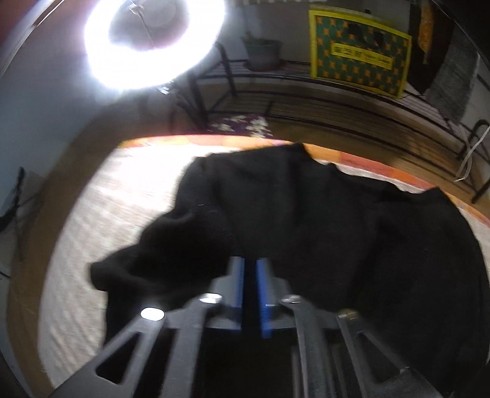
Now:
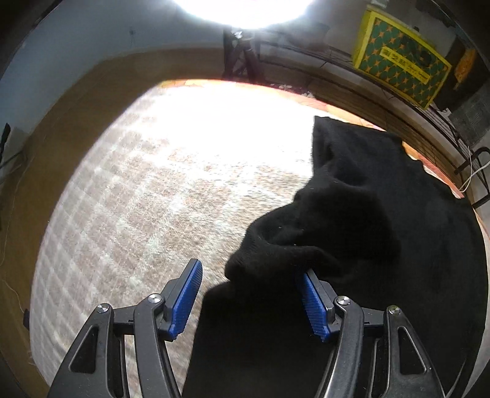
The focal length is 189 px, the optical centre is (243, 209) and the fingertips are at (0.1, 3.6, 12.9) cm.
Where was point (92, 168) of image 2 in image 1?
[76, 217]
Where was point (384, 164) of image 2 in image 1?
[267, 183]
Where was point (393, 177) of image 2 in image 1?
[273, 195]
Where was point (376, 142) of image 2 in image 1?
[259, 162]
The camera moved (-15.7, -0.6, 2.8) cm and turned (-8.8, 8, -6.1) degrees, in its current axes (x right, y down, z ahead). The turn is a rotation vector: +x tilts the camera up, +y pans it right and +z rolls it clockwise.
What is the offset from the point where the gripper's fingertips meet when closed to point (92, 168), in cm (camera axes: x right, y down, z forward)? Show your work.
Match in image 1: (76, 217)
Lens distortion: too large to triangulate
Depth by eye ≈ 18.0 cm
Right of the camera ≈ -19.7 cm
Down from the camera ≈ -5.3 cm
Offset = (right, down, depth) − fingertips = (-19.7, -5.3, 18.0) − (0.1, 3.6, 12.9) = (-19.8, -8.9, 5.1) cm
Between the fingers? no
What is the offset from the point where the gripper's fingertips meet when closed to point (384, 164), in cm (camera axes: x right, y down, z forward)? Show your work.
Match in image 1: (267, 183)
Lens distortion: too large to triangulate
Depth by eye ≈ 16.3 cm
Right of the camera ≈ 15.8 cm
Down from the camera ≈ -5.0 cm
Offset = (right, down, depth) − fingertips = (15.8, -5.0, 16.3) − (0.1, 3.6, 12.9) = (15.7, -8.6, 3.4) cm
Between the fingers? no
